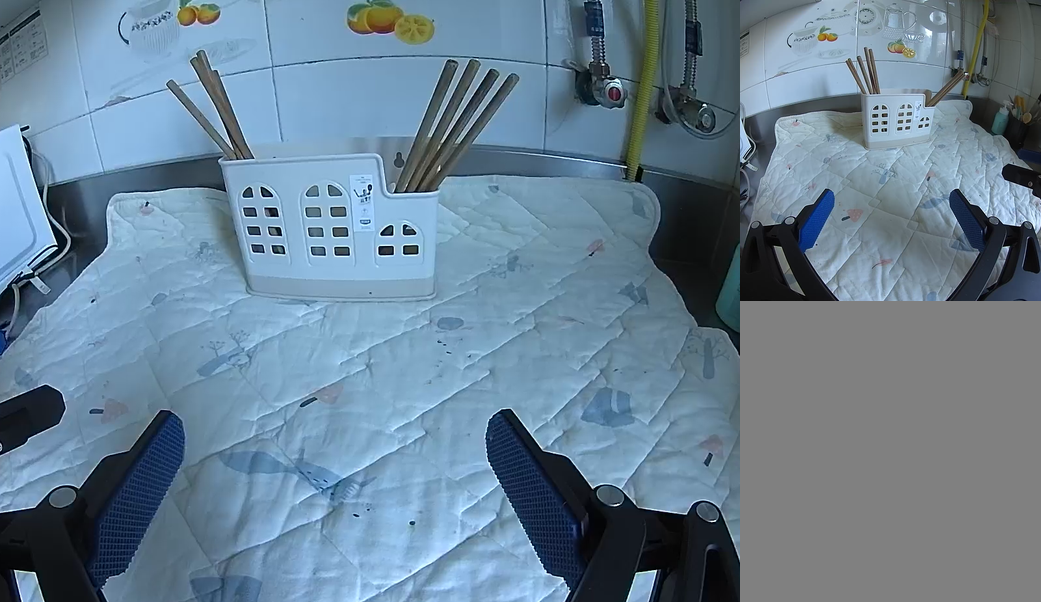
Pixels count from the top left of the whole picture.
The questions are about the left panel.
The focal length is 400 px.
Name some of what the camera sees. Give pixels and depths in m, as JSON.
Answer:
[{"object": "tiled wall", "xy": [573, 134], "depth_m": 0.417}]

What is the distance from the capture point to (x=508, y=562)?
174 mm

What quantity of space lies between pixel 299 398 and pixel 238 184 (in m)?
0.196

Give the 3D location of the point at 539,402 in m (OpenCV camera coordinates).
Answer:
(0.125, 0.073, 0.267)

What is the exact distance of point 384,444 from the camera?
0.248 m

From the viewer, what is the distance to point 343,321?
35.9cm

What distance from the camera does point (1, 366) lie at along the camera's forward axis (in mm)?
301

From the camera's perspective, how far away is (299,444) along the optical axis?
0.250 metres

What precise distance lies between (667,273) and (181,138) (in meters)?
0.695

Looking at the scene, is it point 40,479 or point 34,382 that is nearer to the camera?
point 40,479

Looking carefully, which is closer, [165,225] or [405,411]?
[405,411]

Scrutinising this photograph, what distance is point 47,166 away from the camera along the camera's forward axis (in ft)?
1.747

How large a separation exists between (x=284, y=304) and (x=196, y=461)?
18.4 centimetres

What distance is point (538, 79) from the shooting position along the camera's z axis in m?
0.389

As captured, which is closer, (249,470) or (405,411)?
(249,470)

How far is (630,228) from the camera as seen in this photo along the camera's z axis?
431 mm

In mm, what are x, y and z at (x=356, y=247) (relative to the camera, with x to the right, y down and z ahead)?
(-12, -48, 356)

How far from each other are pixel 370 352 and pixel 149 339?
0.212m
